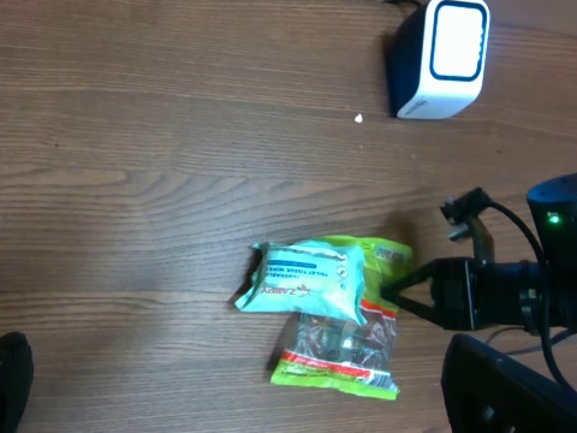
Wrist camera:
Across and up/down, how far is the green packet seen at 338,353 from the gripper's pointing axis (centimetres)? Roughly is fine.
right 11 centimetres, down 23 centimetres
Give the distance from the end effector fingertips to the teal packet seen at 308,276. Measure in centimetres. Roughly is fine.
about 30 centimetres
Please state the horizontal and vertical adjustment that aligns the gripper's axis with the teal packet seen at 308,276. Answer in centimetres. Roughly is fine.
right 8 centimetres, down 15 centimetres
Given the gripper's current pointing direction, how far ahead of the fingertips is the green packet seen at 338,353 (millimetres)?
about 232 millimetres
